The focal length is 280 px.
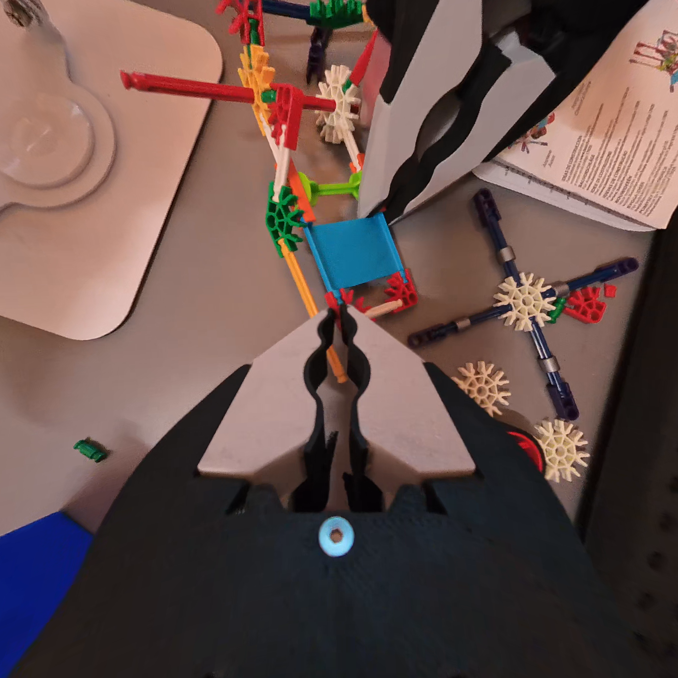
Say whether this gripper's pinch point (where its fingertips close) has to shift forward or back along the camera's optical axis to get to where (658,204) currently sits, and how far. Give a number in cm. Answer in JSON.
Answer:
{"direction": "forward", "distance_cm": 2.9}

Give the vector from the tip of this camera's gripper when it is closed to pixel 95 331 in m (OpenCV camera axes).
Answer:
(-0.155, 0.011, 0.029)

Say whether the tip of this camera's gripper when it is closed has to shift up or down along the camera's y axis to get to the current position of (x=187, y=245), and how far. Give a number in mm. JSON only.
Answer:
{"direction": "up", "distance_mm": 46}

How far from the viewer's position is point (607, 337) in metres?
0.191

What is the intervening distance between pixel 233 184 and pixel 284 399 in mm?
174

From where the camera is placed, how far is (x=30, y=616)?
0.124 meters

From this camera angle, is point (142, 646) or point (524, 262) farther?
point (524, 262)

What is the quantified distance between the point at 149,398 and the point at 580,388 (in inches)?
11.04

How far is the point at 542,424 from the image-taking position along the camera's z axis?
184mm

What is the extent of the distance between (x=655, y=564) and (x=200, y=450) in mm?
250

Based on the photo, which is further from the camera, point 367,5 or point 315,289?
point 315,289

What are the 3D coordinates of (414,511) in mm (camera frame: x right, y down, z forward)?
(15, 34, 56)

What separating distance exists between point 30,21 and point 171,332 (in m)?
0.207

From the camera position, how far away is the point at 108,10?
194 millimetres

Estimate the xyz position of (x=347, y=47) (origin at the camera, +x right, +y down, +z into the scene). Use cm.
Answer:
(0.6, -20.5, 20.0)

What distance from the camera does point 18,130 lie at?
0.179 metres

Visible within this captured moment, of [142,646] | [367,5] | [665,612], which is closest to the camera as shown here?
[142,646]

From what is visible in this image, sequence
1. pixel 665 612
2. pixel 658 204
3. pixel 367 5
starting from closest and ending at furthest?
1. pixel 367 5
2. pixel 665 612
3. pixel 658 204

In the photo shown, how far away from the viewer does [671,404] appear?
16.8 centimetres

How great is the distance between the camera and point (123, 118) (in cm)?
19.0

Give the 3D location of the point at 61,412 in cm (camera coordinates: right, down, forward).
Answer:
(-17.5, 4.7, 17.9)

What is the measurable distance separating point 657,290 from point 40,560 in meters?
0.383

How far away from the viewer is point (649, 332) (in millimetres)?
177

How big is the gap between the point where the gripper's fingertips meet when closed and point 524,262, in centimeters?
13.8

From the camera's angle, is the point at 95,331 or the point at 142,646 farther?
the point at 95,331

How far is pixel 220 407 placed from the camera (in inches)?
3.11

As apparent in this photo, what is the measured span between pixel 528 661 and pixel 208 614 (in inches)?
1.72
